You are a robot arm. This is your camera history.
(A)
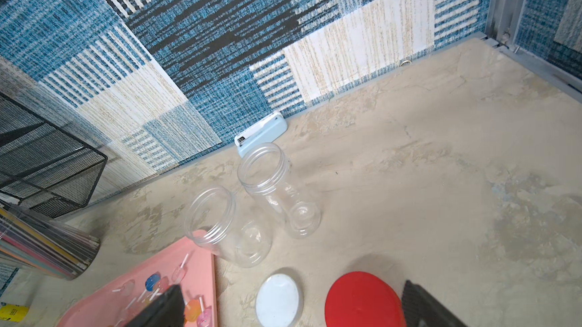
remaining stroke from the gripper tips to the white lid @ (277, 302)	10.2 cm
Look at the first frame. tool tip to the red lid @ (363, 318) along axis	6.0 cm
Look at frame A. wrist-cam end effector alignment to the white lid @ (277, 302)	2.0 cm to the left, 14.5 cm down
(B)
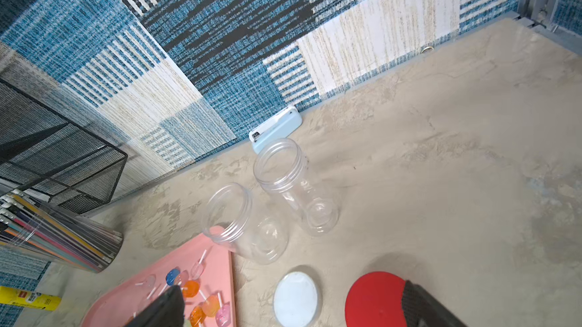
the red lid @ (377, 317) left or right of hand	right
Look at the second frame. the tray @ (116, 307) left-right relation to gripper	left
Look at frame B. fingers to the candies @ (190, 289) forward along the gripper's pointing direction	15.7 cm
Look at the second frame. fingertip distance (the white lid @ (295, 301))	17.2 cm
